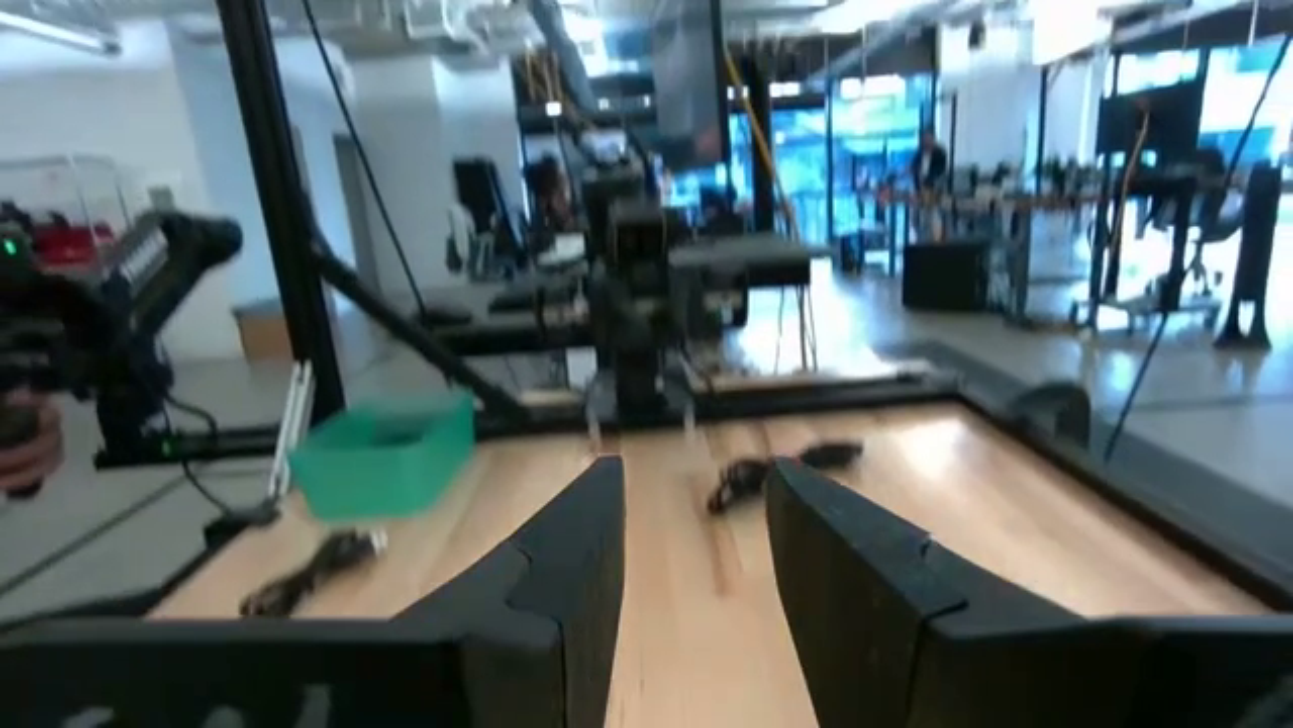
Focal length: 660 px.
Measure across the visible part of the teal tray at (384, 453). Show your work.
Actual span: about 18.0 cm
Edge pixels: (292, 472), (474, 447)
Span in pixels = sqrt((474 - 292)^2 + (472 - 447)^2) = 184 px
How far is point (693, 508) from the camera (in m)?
0.562
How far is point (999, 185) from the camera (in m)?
4.927
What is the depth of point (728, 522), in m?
0.530
